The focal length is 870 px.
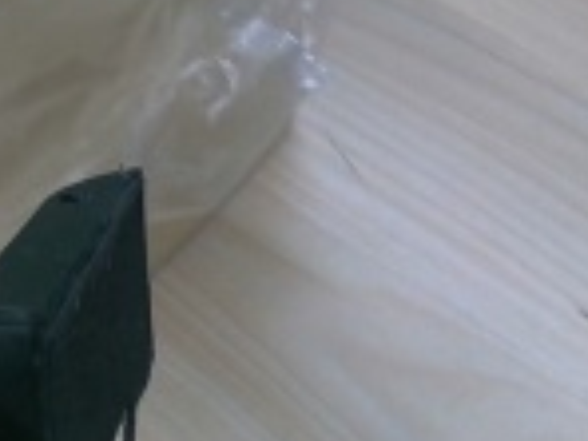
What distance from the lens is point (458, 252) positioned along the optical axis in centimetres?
27.4

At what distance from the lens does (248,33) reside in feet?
0.635

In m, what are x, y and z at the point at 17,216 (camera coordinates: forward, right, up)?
(0.175, -0.055, 0.001)

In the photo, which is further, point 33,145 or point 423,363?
point 423,363

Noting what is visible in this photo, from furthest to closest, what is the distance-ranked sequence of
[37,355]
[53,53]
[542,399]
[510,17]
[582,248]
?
[510,17]
[582,248]
[542,399]
[53,53]
[37,355]

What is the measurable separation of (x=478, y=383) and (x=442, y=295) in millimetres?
29

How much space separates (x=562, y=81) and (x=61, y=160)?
0.651 feet

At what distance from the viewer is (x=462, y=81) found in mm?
306

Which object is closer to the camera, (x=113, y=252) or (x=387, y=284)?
(x=113, y=252)

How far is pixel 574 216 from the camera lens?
28.0cm

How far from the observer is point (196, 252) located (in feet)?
0.891

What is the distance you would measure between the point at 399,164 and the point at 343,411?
0.280 ft

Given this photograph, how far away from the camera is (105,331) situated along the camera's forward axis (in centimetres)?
8.4

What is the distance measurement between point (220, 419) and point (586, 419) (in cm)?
10.4

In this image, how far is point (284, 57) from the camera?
0.678ft

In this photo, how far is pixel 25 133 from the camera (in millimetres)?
157

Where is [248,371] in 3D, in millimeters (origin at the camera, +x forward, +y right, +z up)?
(254, -13, -44)

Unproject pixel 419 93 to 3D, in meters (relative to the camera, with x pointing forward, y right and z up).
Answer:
(0.303, 0.044, 0.045)

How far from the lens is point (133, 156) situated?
187 millimetres

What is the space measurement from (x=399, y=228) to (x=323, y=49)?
7.7cm

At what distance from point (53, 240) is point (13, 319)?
0.048 ft

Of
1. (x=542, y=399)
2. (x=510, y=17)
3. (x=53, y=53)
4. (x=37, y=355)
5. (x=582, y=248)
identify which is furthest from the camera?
(x=510, y=17)

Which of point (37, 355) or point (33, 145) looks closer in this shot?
point (37, 355)
